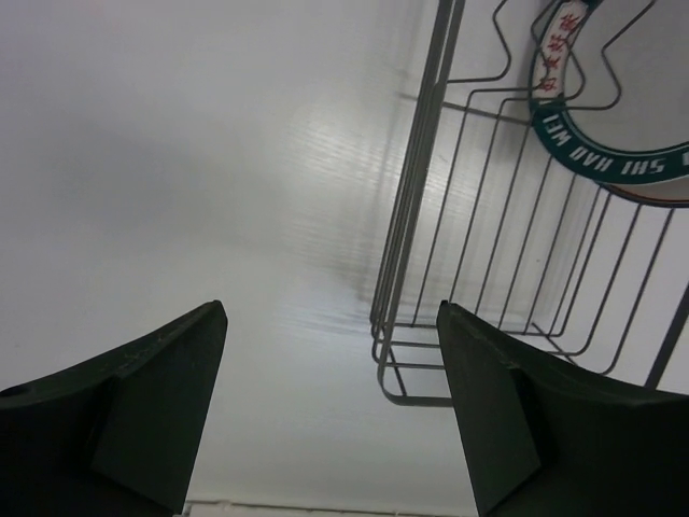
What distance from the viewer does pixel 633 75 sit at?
0.30 m

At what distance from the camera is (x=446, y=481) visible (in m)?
0.48

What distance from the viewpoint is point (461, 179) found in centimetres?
37.0

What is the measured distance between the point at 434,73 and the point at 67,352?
37.6 centimetres

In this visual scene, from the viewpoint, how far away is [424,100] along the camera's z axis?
340 mm

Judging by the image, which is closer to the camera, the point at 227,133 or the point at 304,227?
the point at 227,133

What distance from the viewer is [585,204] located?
40.4cm

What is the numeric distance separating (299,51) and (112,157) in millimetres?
159

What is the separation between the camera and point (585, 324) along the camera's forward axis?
0.45 metres

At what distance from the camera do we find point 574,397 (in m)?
0.06

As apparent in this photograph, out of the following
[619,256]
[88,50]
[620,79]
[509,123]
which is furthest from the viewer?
[619,256]

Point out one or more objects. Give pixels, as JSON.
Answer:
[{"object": "rack", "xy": [431, 324]}]

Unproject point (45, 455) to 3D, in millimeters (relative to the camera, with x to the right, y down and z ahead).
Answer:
(-44, 29, 61)

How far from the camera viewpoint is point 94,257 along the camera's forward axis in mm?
326

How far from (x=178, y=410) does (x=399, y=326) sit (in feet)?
1.02

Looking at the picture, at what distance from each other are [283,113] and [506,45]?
0.19m

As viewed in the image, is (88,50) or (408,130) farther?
(408,130)

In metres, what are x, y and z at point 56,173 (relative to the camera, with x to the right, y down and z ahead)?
(-0.212, -0.062, 0.304)
